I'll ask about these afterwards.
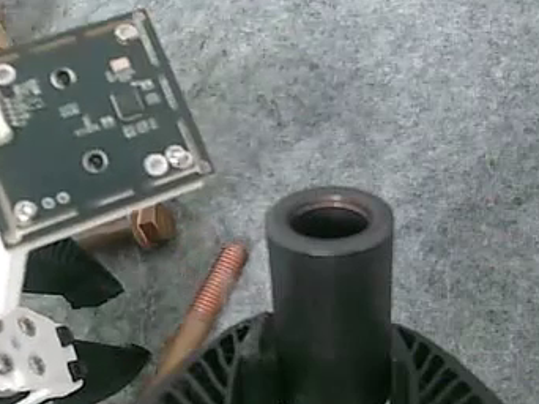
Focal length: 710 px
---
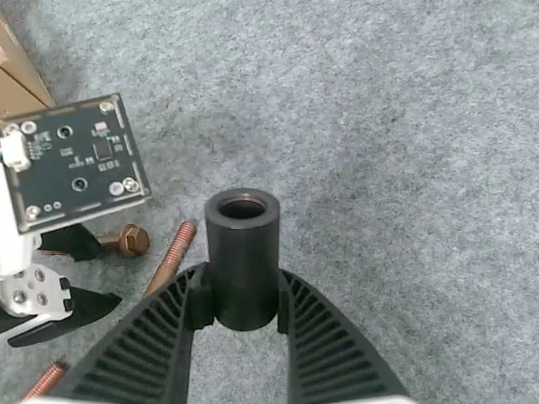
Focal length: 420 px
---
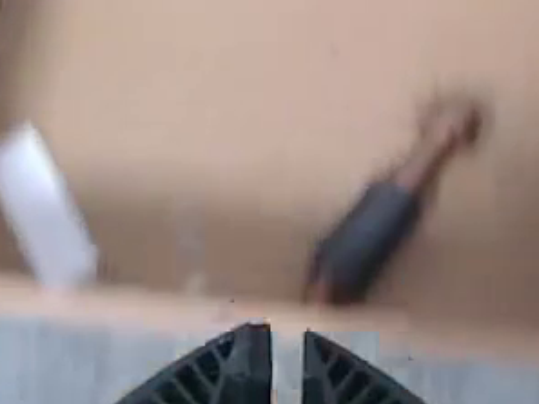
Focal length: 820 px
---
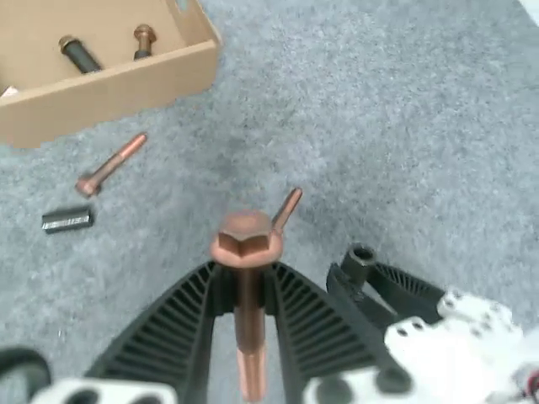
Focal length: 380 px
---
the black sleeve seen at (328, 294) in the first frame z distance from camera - 4.3 inches
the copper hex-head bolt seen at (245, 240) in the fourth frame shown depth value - 4.5 inches
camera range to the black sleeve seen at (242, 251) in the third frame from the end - 4.3 inches
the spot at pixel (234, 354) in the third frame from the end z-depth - 8.7 inches
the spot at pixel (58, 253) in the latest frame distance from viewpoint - 10.7 inches
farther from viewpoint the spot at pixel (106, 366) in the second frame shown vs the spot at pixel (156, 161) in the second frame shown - The spot at pixel (156, 161) in the second frame shown
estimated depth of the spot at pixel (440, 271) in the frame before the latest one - 9.2 inches
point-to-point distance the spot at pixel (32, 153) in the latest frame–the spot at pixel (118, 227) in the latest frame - 3.1 inches
